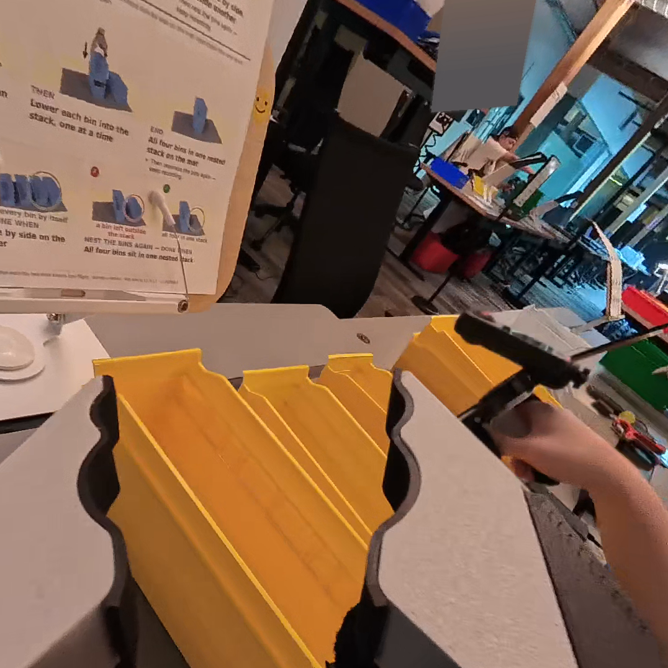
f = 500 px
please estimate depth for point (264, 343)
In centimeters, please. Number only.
76.9

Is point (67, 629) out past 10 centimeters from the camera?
nope

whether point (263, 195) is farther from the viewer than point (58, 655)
yep

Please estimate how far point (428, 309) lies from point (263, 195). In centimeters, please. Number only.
152.5

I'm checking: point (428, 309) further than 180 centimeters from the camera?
yep

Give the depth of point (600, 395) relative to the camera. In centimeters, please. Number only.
183.5

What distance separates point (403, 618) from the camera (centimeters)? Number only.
6.5

